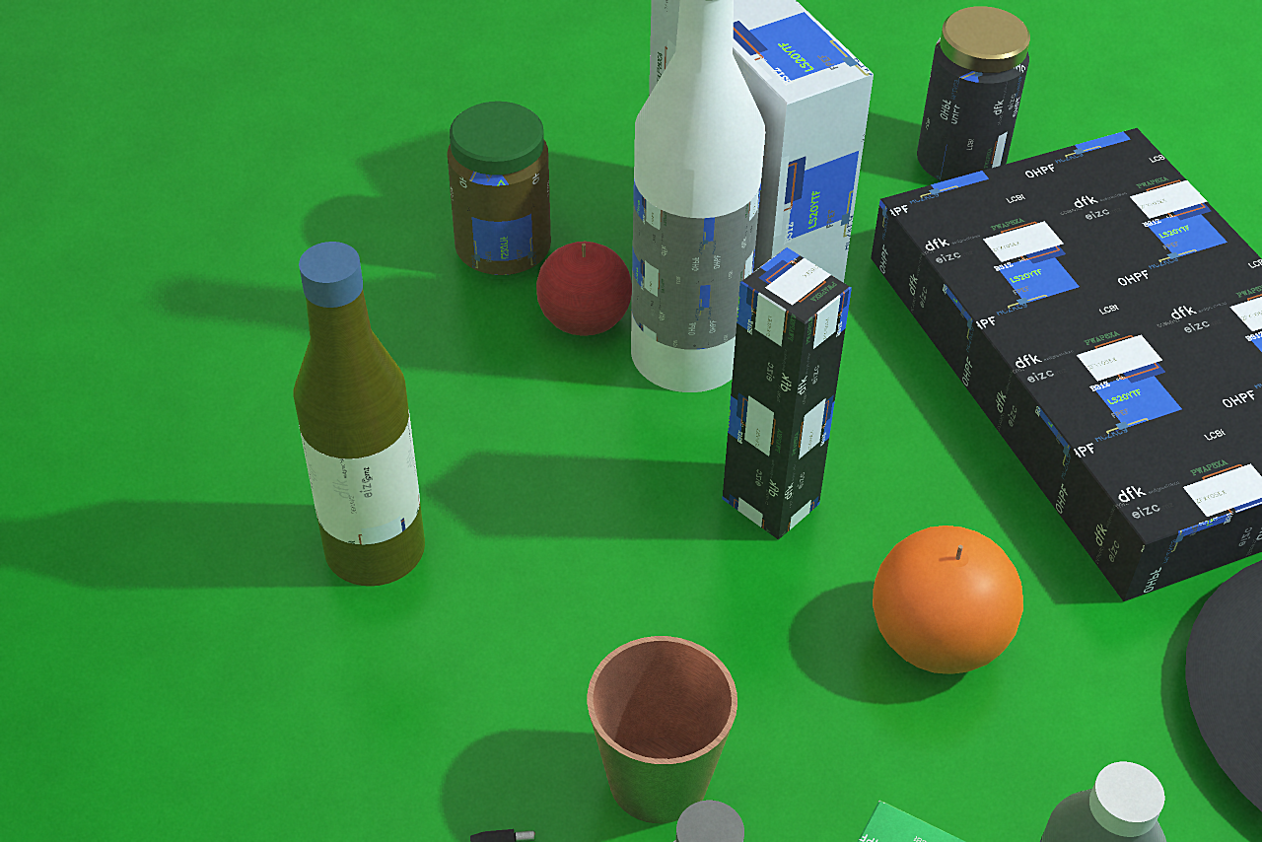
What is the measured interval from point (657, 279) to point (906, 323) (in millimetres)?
202

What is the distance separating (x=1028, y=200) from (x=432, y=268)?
1.338 feet

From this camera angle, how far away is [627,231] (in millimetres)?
1225

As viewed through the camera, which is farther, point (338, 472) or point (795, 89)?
point (795, 89)

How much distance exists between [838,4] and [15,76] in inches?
25.59

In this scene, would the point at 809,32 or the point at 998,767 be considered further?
the point at 809,32

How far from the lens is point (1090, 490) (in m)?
1.014

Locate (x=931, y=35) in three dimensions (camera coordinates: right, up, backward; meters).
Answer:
(0.239, 0.307, -1.382)

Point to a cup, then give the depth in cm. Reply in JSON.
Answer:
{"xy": [661, 721], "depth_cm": 93.8}

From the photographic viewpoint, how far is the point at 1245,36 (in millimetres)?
1387

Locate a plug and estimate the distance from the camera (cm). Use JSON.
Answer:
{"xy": [504, 836], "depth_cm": 90.1}

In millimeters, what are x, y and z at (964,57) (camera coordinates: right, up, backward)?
(226, 247, -1178)

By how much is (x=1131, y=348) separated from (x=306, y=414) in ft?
1.669

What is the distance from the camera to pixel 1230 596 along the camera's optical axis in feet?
3.288

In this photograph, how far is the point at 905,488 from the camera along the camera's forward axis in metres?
1.071

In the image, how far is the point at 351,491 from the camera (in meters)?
0.952

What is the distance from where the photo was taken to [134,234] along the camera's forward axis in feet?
3.991

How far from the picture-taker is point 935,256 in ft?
3.704

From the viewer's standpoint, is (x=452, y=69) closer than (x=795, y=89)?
No
